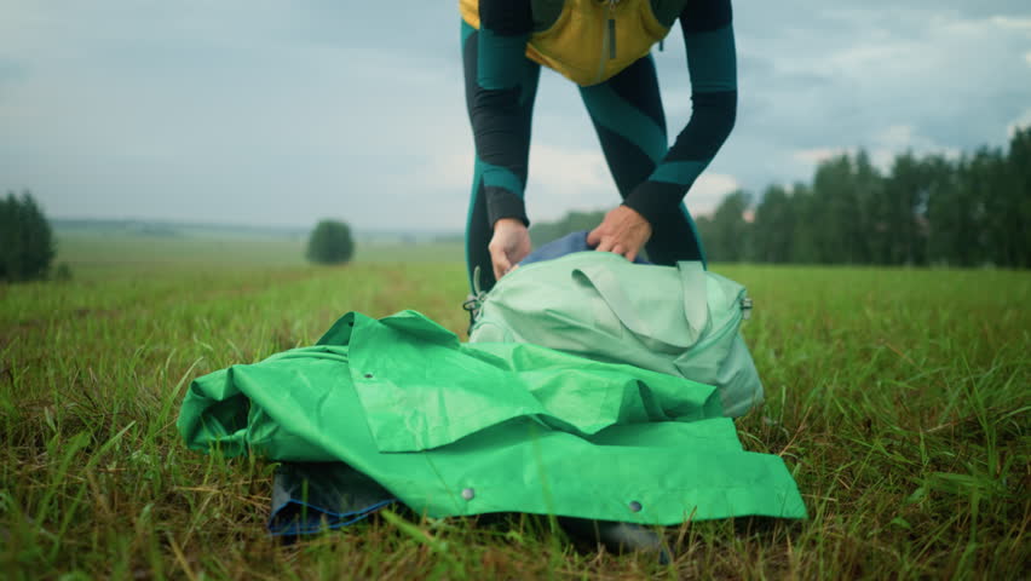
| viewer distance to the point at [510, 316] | 111.5 cm. |
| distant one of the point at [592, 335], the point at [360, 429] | The point at [592, 335]. |
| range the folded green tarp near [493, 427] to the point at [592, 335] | 27.9 cm. |
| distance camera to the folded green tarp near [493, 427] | 83.7 cm. |
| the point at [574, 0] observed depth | 119.0 cm. |
